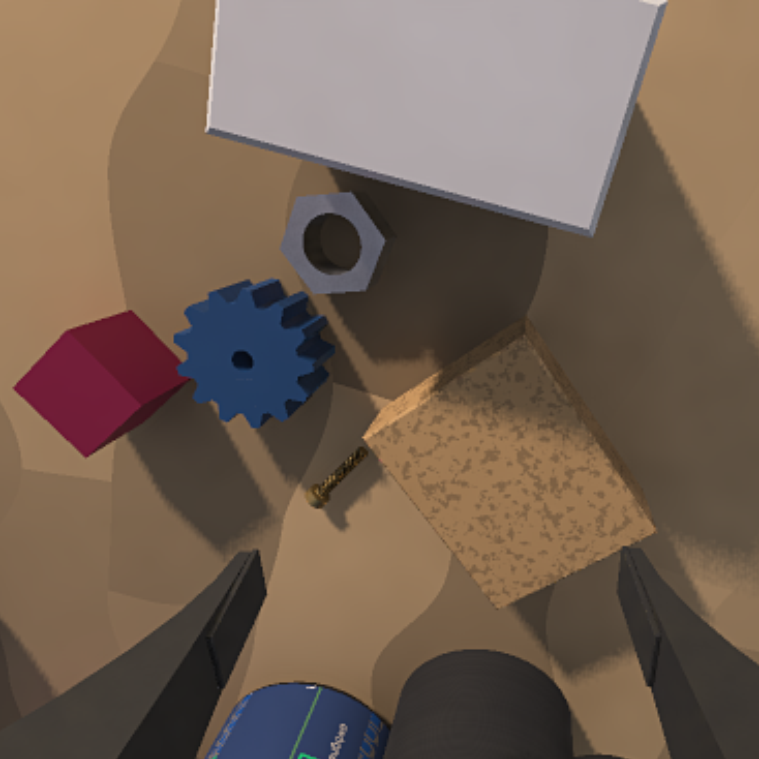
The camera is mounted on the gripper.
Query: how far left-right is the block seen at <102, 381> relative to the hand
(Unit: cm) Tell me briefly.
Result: Something like 9.7 cm to the left.
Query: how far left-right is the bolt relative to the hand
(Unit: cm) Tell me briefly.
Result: Something like 4.3 cm to the left.
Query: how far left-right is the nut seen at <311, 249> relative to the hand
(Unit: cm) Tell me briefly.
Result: Something like 3.9 cm to the left.
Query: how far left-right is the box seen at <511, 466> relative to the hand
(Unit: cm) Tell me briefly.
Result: Something like 1.7 cm to the right.
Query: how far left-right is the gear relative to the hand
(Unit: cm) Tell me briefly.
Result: Something like 5.1 cm to the left.
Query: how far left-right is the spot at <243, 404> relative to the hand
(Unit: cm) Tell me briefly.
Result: Something like 6.1 cm to the left.
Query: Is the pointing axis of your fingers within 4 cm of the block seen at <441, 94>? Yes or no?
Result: no
